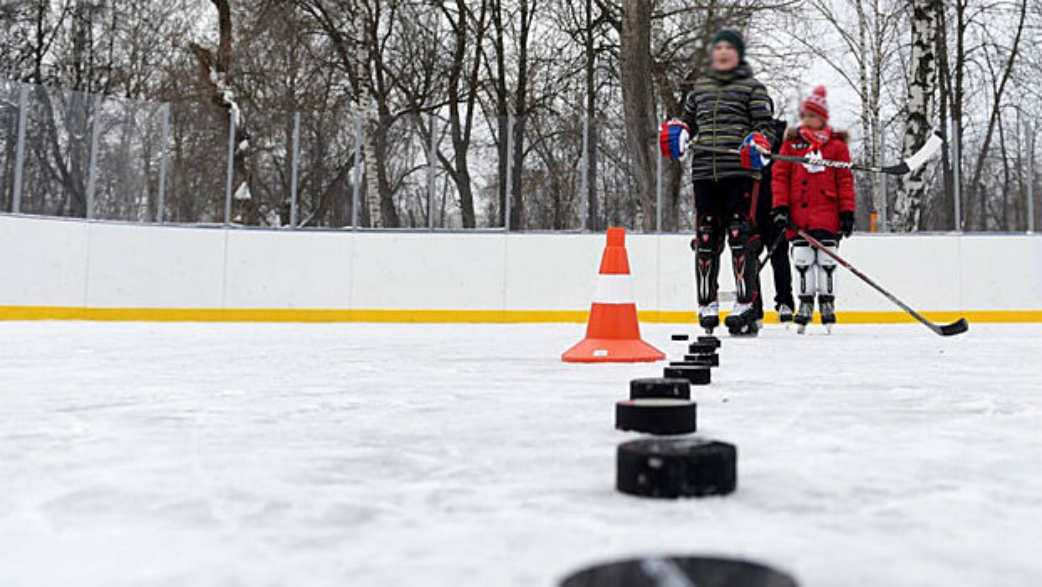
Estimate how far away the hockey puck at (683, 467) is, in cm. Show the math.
Opposite edges: (615, 467), (737, 467)
Real size ≈ 15.7 cm
Size in pixels = 737 − 615 = 122 px
Focal length ≈ 820 px
Depth = focal length × real size / size in pixels = 820 × 15.7 / 122 = 105.5 cm
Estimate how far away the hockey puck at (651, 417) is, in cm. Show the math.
Opposite edges: (614, 417), (696, 417)
Real size ≈ 15.4 cm
Size in pixels = 696 − 614 = 82 px
Depth = focal length × real size / size in pixels = 820 × 15.4 / 82 = 154.0 cm
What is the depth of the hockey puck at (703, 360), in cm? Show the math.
Opposite edges: (683, 360), (719, 360)
Real size ≈ 13.7 cm
Size in pixels = 719 − 683 = 36 px
Depth = focal length × real size / size in pixels = 820 × 13.7 / 36 = 312.1 cm
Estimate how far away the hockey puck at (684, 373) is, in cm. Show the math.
Opposite edges: (663, 374), (711, 375)
Real size ≈ 15.0 cm
Size in pixels = √((711 − 663)² + (375 − 374)²) = 48 px
Depth = focal length × real size / size in pixels = 820 × 15.0 / 48 = 256.2 cm
